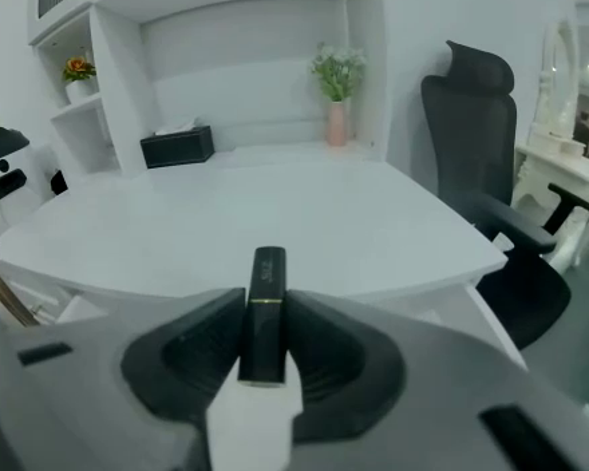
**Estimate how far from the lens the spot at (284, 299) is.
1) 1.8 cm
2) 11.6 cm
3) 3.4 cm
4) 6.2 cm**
2

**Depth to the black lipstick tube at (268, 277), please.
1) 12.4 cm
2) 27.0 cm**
1

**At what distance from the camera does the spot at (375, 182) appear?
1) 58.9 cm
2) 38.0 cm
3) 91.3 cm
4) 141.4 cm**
2

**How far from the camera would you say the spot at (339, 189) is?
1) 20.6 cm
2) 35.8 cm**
2

